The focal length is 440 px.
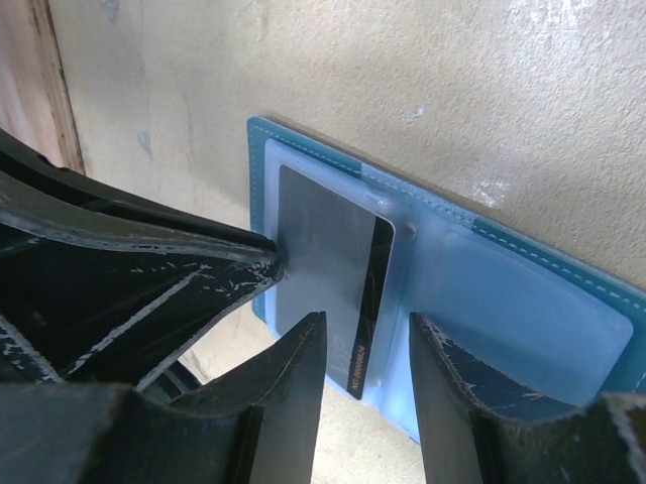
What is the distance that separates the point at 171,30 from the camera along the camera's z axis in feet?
0.68

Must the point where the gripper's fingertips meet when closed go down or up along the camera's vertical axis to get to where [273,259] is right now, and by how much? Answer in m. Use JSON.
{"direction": "up", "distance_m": 0.021}

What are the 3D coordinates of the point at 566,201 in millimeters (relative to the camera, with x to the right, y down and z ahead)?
(61, -10, 104)

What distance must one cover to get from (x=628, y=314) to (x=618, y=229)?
0.069 feet

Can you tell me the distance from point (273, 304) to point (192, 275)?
59 mm

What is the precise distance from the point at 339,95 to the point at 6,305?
110mm

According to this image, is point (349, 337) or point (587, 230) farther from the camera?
point (349, 337)

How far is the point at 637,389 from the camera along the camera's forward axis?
10.2 centimetres

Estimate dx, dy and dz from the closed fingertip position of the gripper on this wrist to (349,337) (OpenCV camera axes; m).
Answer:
(-0.004, 0.009, 0.022)

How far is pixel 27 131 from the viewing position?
0.38 m

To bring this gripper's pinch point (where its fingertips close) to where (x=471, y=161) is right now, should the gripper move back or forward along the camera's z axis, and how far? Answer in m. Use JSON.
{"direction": "back", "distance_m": 0.027}

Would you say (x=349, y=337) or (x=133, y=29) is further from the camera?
(x=133, y=29)

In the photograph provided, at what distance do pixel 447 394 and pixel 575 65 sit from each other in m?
0.08

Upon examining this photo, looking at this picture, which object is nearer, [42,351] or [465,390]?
[465,390]

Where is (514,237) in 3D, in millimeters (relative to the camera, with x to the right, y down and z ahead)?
(53, -1, 116)

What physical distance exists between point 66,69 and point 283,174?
22.8 centimetres

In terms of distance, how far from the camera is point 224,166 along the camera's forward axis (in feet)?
0.70

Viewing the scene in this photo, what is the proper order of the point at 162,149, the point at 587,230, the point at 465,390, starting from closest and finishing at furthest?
1. the point at 465,390
2. the point at 587,230
3. the point at 162,149

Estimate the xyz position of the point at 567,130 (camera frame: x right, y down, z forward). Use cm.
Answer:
(5.9, -2.7, 9.9)

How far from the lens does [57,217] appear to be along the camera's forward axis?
0.12m

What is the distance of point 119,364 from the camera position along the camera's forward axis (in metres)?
0.15

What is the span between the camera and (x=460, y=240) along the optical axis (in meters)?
0.13

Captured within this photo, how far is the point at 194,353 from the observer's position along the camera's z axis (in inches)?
13.00

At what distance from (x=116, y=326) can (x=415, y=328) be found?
9.1 cm

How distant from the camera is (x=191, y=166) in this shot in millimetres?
237

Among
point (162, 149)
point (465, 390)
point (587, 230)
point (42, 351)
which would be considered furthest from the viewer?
point (162, 149)

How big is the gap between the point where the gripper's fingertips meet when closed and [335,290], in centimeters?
2.4
